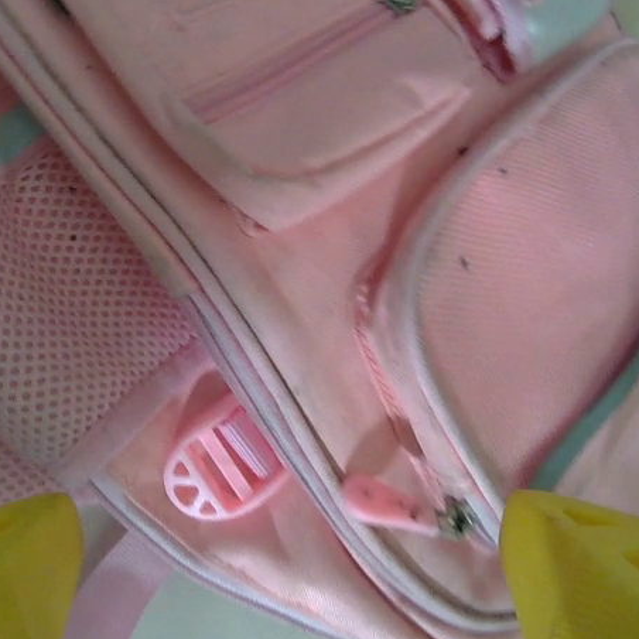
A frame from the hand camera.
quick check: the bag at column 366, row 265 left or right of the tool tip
Pretty sure it's right.
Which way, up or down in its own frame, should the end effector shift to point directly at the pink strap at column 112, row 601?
For pointing at the pink strap at column 112, row 601, the required vertical shift in gripper coordinates is down.
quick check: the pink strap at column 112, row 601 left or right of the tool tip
Pretty sure it's left.
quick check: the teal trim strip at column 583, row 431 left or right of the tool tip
Pretty sure it's right.
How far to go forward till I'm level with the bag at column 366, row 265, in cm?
About 8.7 cm along the axis.
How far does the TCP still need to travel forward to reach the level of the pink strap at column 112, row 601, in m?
0.062 m more.
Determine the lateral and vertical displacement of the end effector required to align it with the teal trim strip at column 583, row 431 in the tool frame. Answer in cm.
Move the gripper 9.7 cm right and 4.1 cm down.
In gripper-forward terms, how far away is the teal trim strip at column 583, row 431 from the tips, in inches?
About 3.1 in along the axis.
